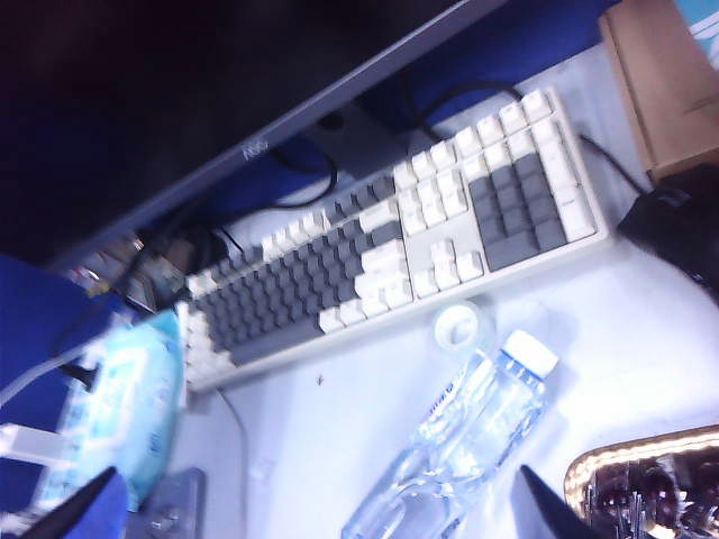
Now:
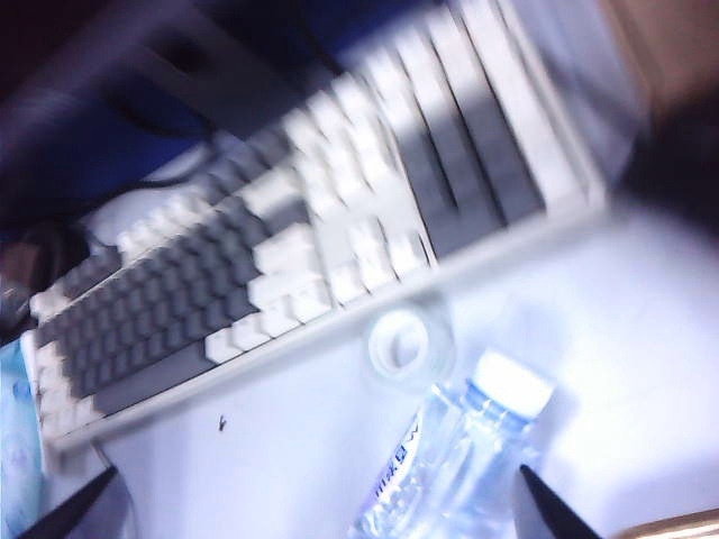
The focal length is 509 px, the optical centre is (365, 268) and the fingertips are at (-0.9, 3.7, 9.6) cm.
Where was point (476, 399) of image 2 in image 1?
[504, 360]
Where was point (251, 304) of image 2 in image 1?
[355, 292]
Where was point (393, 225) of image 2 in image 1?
[461, 245]
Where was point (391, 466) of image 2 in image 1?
[442, 394]
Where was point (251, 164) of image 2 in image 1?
[366, 197]
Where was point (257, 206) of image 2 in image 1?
[367, 225]
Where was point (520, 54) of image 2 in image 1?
[560, 135]
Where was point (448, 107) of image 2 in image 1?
[507, 167]
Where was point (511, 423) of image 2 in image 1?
[527, 377]
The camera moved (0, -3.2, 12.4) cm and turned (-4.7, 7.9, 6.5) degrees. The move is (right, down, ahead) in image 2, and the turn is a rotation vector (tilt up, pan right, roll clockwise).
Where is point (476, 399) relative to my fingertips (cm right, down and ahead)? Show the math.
In image 1: (504, 360)
Lens distortion: small
Without the rotation = (504, 360) rotated by (4.7, -7.9, -6.5) degrees = (437, 304)
Disparity in y = 304 − 399 = -95 px
Pixels from centre = 304 − 268 = 36 px
Depth = (focal length × move down − pixels from centre × move ahead) / disparity = (509 × (-3.2) − 36 × 12.4) / (-95) = (-1628.8 − 446.4) / (-95) = -2075.2 / (-95) = 21.8 cm
Right of the camera = (x − centre x) × depth / focal length = (476 − 365) × 21.8 / 509 = 4.8 cm
Down from the camera = (y − centre y) × depth / focal length = (399 − 268) × 21.8 / 509 = 5.6 cm
From the fingertips = (right, down, depth) − fingertips = (4.8, 5.6, 21.8) − (-0.9, 3.7, 9.6) = (5.7, 1.9, 12.2) cm
Between the fingers? no
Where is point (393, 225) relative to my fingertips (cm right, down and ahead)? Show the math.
In image 1: (461, 245)
Lens distortion: small
Without the rotation = (461, 245) rotated by (4.7, -7.9, -6.5) degrees = (385, 197)
Disparity in y = 197 − 225 = -28 px
Pixels from centre = 197 − 268 = -71 px
Depth = (focal length × move down − pixels from centre × move ahead) / disparity = (509 × (-3.2) − (-71) × 12.4) / (-28) = (-1628.8 − (-880.4)) / (-28) = -748.4 / (-28) = 26.7 cm
Right of the camera = (x − centre x) × depth / focal length = (393 − 365) × 26.7 / 509 = 1.5 cm
Down from the camera = (y − centre y) × depth / focal length = (225 − 268) × 26.7 / 509 = -2.3 cm
From the fingertips = (right, down, depth) − fingertips = (1.5, -2.3, 26.7) − (-0.9, 3.7, 9.6) = (2.4, -6.0, 17.1) cm
Between the fingers? no
